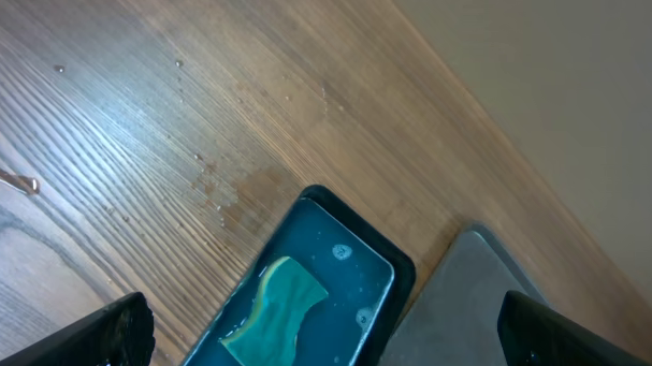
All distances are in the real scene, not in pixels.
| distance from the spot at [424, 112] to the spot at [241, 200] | 13 in |
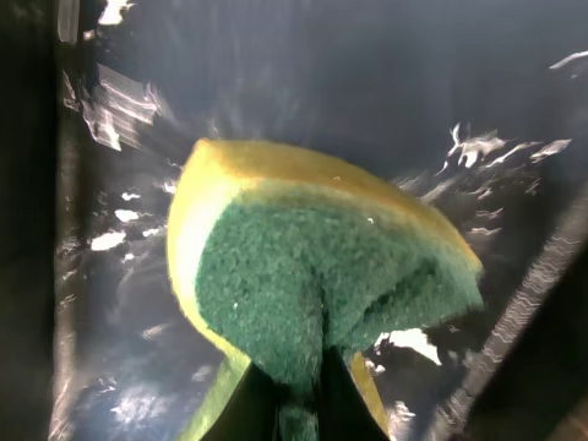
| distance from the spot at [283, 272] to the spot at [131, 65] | 3 in |
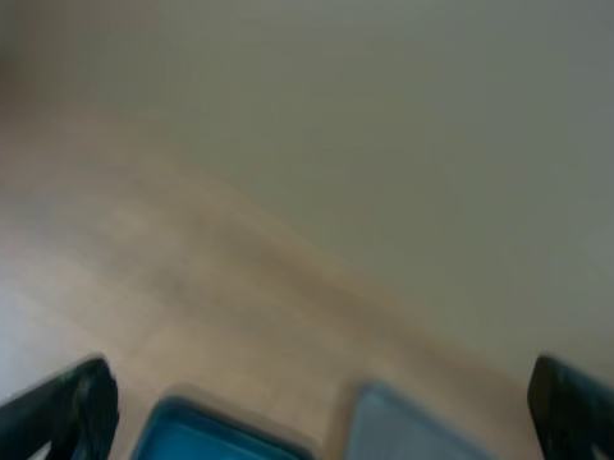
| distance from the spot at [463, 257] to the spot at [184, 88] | 21 in |
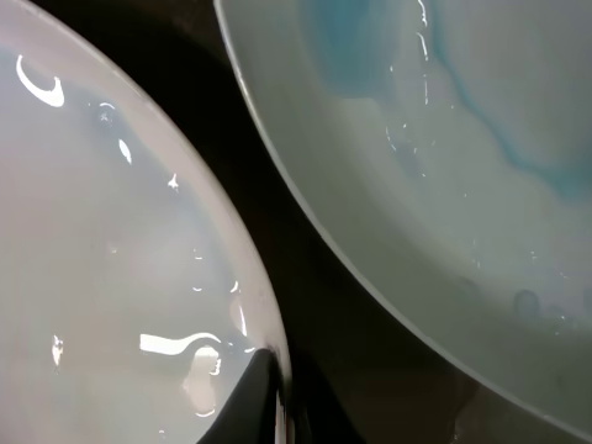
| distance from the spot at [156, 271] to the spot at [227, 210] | 1 in |
